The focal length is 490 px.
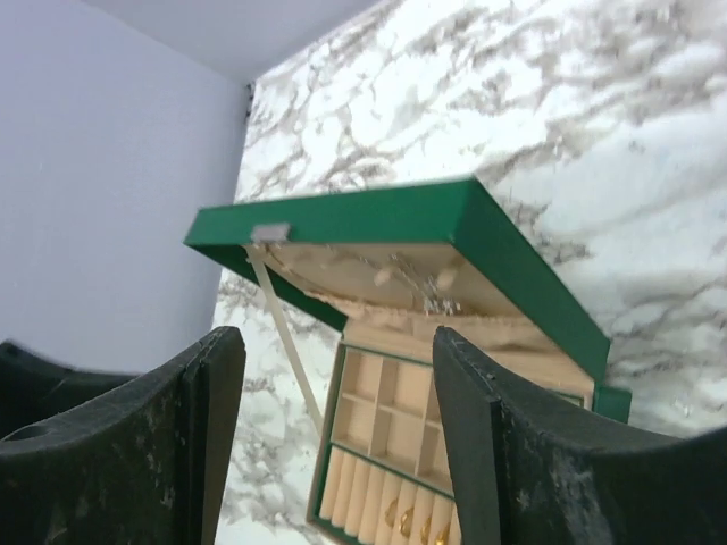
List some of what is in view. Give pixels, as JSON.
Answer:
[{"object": "beige strap", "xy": [284, 330]}]

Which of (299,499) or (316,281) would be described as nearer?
(316,281)

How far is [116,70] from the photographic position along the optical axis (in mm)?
715

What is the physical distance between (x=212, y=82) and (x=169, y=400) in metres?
0.837

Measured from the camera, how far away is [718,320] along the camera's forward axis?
30.3cm

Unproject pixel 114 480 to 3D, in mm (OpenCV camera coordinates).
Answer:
(-36, 30, 69)

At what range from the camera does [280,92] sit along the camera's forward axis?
0.743m

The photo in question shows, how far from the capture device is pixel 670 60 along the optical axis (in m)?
0.354

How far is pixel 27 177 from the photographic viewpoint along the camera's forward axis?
63.2 cm

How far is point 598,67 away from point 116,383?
0.411m

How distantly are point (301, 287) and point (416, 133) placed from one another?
0.741ft

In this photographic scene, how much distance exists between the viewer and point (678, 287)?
32.1cm

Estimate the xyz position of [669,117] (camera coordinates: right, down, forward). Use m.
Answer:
(0.214, -0.109, 0.346)

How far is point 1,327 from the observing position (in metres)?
0.605

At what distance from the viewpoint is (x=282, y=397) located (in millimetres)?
584

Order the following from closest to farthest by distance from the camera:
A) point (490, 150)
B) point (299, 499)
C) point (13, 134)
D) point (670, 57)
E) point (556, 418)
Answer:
point (556, 418), point (670, 57), point (490, 150), point (299, 499), point (13, 134)

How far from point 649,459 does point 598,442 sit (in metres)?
0.020

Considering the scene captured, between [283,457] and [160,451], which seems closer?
[160,451]
